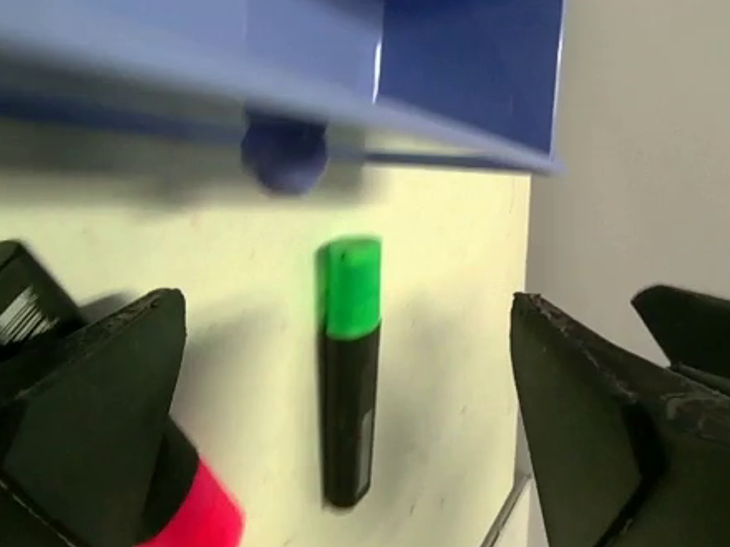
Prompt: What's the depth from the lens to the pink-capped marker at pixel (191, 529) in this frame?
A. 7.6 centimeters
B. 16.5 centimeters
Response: B

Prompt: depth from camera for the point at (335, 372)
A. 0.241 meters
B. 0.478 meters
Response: A

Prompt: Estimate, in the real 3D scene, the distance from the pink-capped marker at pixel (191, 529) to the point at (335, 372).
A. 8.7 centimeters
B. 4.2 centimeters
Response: A

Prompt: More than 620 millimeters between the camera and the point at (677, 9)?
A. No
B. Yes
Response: A

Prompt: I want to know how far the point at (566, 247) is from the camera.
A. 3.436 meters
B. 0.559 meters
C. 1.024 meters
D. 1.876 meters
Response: B

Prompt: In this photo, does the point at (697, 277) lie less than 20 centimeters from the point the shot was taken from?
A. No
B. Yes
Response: A

